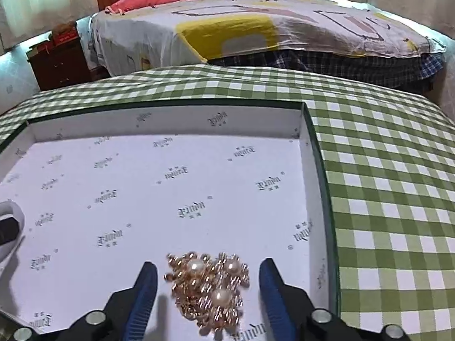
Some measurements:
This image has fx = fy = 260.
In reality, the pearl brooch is 39 mm wide.
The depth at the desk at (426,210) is 152 mm.
